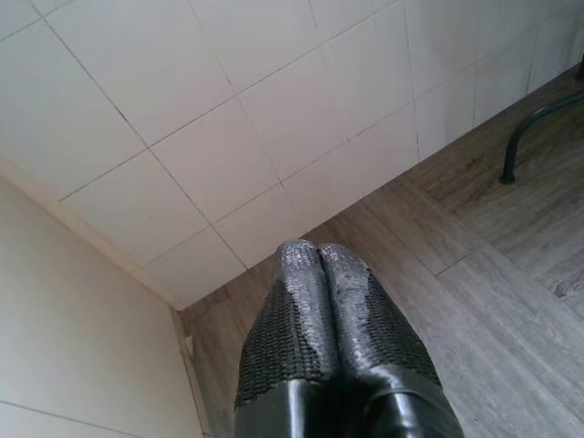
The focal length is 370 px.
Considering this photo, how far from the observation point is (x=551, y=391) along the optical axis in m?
0.641

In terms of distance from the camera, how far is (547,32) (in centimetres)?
98.4

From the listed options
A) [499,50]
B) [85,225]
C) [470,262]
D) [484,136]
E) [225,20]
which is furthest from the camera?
[484,136]

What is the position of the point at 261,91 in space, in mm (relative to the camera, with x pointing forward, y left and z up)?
(730, 64, 249)

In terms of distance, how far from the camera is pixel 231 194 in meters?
0.847

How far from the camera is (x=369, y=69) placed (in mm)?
813

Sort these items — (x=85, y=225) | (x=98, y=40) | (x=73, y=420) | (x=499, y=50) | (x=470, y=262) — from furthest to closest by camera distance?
1. (x=499, y=50)
2. (x=470, y=262)
3. (x=85, y=225)
4. (x=98, y=40)
5. (x=73, y=420)

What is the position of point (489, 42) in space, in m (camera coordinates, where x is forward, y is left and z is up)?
(0.911, -0.485, 0.434)

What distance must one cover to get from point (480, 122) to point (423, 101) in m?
0.277

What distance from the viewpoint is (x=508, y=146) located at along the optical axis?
88.9cm

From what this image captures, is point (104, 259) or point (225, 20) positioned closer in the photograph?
point (225, 20)

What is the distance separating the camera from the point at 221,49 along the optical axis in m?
0.647

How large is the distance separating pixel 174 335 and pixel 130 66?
598mm

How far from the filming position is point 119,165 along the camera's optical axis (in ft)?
2.268

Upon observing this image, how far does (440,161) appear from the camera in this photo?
105.3 cm

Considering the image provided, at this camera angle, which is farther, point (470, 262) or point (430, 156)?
point (430, 156)

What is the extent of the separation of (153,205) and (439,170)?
29.82 inches

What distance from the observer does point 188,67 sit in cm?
64.0

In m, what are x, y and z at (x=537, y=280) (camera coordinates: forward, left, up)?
(0.769, -0.510, -0.132)

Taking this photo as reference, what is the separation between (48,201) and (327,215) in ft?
2.144

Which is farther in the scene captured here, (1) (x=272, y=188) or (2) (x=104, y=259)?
(1) (x=272, y=188)

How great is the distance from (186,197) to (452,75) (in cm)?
71.6

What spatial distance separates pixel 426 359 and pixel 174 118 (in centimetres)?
69.8
